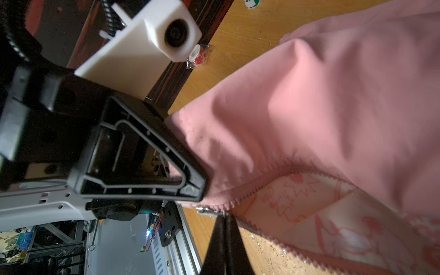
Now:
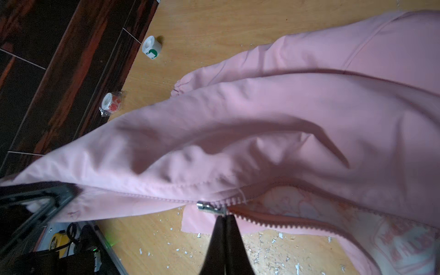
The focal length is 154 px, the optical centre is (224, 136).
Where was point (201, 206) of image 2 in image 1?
moved
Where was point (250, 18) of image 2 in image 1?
out of view
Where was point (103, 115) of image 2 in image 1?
[188, 67]
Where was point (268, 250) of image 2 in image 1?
out of view
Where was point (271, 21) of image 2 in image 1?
out of view
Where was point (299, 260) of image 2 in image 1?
out of view
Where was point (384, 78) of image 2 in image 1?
out of view
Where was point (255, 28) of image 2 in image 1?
out of view
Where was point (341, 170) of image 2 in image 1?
out of view
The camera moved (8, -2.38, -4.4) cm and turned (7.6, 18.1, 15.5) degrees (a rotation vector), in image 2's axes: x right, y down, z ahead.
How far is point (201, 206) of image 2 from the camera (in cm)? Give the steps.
Same point in image 1: it moved, so can't triangulate
Depth ≈ 11.6 cm
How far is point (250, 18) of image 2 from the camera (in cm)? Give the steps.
Same point in image 1: out of view, so can't triangulate
Depth ≈ 33.2 cm
